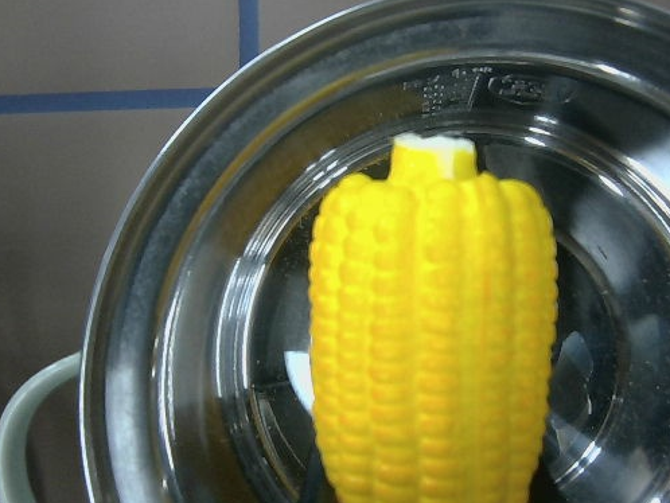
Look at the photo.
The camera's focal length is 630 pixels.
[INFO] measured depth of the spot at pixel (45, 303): 326mm.
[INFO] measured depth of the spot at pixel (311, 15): 314mm.
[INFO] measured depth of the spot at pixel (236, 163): 203mm.
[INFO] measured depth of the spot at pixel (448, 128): 232mm.
